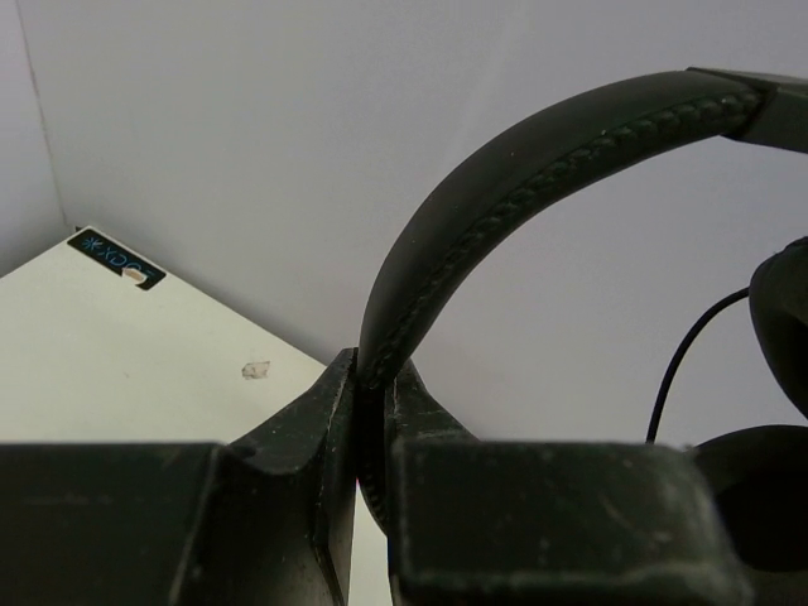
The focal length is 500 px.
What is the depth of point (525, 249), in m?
0.387
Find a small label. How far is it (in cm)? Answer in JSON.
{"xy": [119, 259], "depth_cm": 56.2}
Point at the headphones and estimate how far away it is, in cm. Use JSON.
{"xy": [601, 131], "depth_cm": 8.7}
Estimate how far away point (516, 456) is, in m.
0.034
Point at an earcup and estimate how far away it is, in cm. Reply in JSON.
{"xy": [753, 467], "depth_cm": 16.9}
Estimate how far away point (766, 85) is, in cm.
8.8
